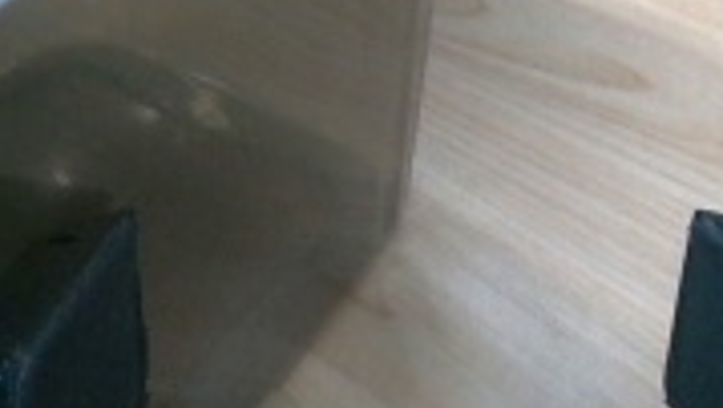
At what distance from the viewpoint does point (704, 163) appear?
0.207 meters

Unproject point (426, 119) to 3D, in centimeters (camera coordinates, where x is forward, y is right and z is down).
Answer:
(22.1, 1.6, -2.1)

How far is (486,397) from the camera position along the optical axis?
0.169 metres

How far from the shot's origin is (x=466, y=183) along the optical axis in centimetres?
20.6

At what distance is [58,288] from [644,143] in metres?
0.164

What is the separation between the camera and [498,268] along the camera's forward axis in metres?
0.189

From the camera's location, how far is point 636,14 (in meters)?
0.244

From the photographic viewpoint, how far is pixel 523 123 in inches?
8.58

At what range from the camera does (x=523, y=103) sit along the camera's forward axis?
0.223 m

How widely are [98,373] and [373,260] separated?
0.112m

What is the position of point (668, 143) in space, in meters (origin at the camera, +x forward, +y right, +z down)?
(0.211, 0.072, -0.014)

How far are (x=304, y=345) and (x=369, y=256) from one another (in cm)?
2.6

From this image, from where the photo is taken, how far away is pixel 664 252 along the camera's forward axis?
19.0 centimetres

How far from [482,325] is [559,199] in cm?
3.9

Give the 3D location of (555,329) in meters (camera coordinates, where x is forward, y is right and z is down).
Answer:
(0.178, 0.039, 0.025)

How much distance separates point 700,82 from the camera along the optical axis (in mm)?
225
